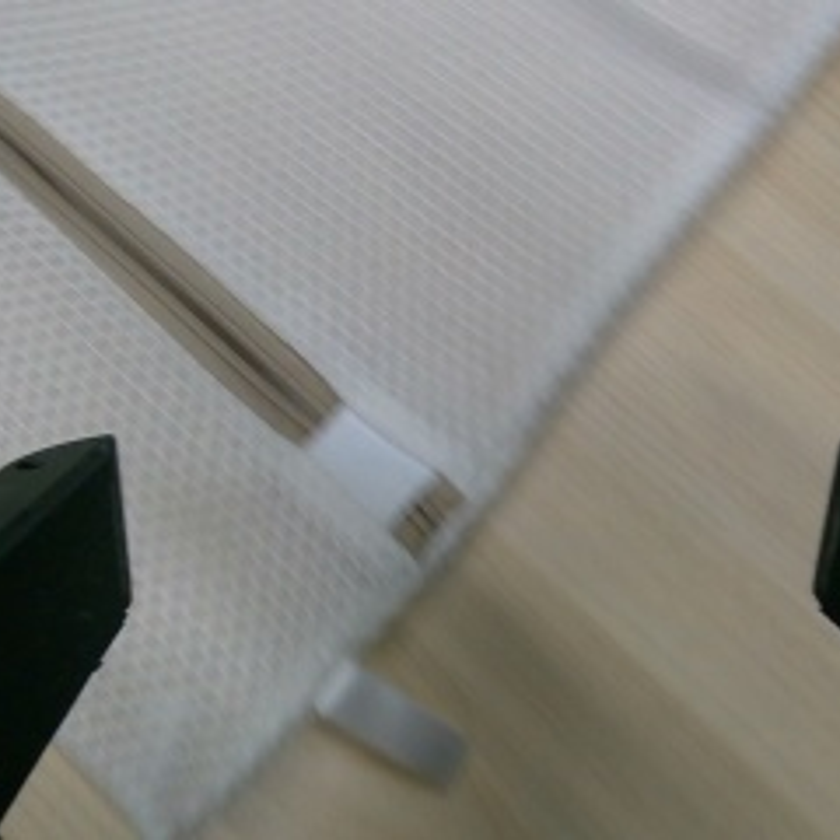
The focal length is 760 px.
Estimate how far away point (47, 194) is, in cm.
16.8
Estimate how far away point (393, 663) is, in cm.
15.0
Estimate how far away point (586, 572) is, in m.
0.15
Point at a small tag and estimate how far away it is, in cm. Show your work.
Position in the image: (390, 722)
Endpoints: (326, 684), (458, 765)
Size in pixels = √((458 − 326)² + (765 − 684)²) = 155 px
True size ≈ 3.0 cm
Depth = focal length × true size / size in pixels = 760 × 3.0 / 155 = 14.7 cm
